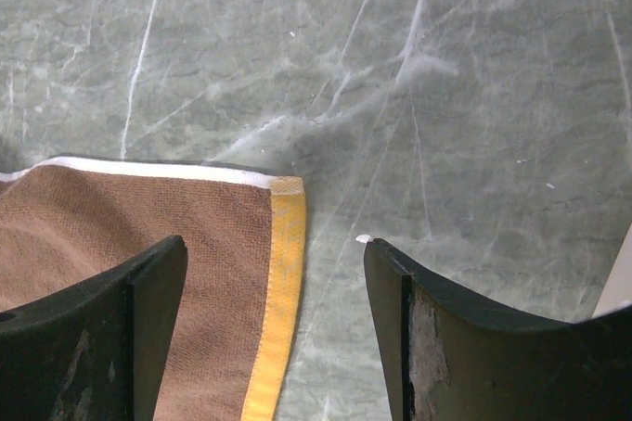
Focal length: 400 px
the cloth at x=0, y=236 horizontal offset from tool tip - Left by 6.4 in.
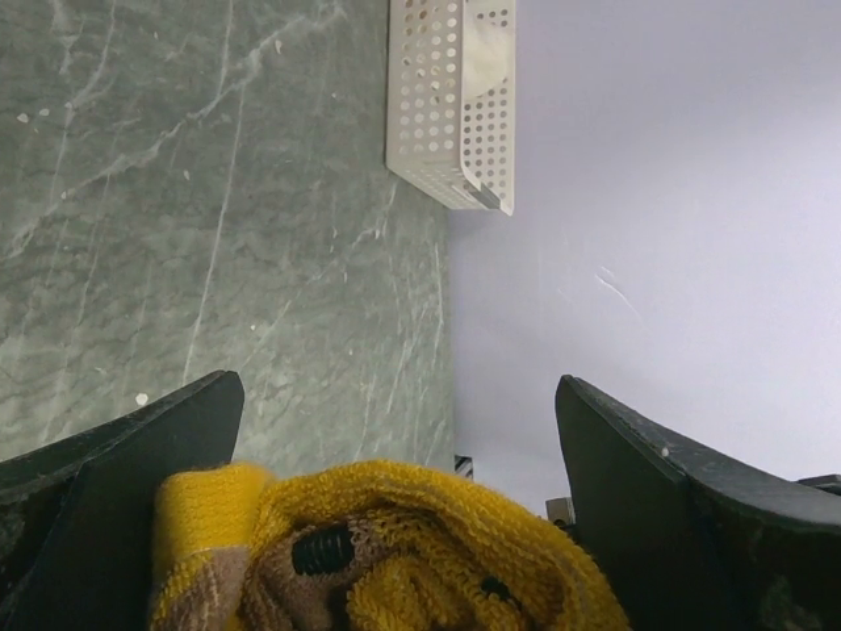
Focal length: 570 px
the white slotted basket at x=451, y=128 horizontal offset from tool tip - Right by 1.2 in.
